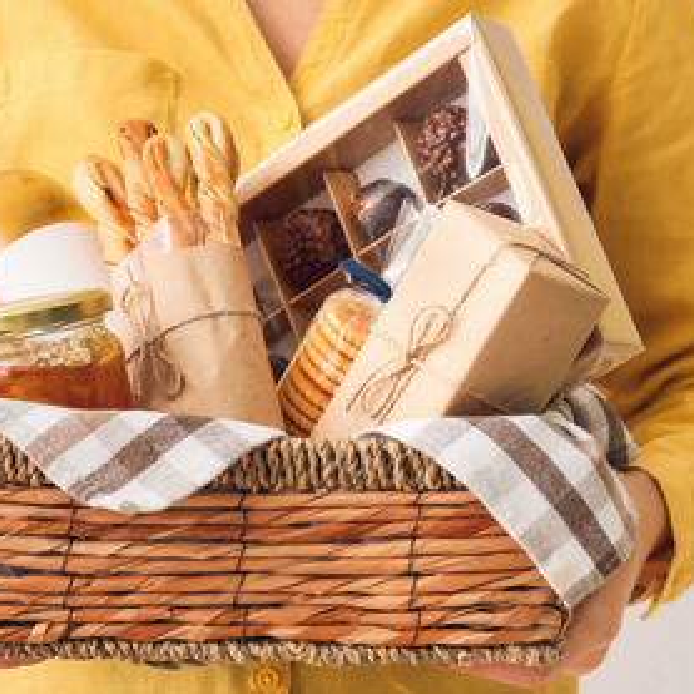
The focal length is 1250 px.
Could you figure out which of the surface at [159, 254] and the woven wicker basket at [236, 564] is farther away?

surface at [159, 254]

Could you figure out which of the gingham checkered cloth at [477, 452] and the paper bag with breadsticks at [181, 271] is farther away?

paper bag with breadsticks

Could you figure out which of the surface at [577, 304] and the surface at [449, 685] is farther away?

surface at [449, 685]

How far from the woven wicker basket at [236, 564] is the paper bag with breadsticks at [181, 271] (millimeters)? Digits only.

157

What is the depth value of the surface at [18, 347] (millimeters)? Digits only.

570

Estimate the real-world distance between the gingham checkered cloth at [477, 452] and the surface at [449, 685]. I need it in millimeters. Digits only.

281

